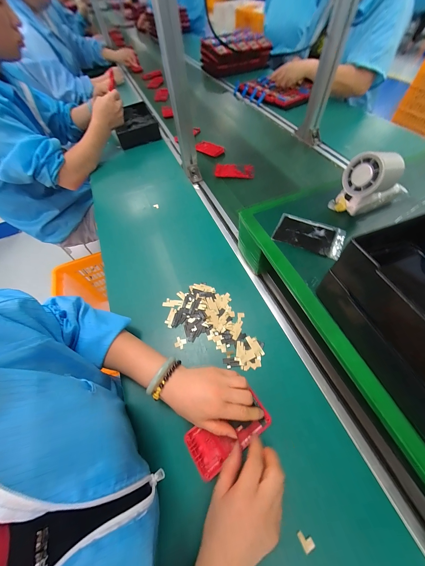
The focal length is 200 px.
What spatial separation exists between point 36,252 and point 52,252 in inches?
4.60

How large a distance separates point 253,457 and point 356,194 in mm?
418

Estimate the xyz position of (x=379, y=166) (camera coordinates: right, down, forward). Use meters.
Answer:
(0.245, -0.170, 0.299)

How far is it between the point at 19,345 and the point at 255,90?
123.4 cm

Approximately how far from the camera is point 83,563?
0.460ft

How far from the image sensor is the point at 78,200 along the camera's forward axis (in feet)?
2.823

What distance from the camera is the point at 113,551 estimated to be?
15.8 centimetres

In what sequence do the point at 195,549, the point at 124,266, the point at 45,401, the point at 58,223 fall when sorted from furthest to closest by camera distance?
the point at 124,266 → the point at 58,223 → the point at 195,549 → the point at 45,401

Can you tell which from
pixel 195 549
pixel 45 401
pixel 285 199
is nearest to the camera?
pixel 45 401

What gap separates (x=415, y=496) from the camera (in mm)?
258

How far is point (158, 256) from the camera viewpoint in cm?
100.8

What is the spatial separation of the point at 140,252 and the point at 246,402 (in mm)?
875

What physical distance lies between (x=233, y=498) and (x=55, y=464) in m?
0.194

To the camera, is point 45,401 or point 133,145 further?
point 133,145

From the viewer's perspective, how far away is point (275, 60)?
114.6 cm

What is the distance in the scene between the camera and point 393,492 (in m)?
0.262

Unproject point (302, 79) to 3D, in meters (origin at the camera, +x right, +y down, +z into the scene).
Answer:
(0.380, -0.861, 0.860)

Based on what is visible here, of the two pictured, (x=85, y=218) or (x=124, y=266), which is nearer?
(x=85, y=218)

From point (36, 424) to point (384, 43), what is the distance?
1.359 metres

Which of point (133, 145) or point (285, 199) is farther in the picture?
point (133, 145)

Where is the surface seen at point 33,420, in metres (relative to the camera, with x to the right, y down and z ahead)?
(-0.152, 0.117, 0.174)

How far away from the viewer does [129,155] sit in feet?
2.543

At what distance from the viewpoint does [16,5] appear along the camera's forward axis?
3.364ft
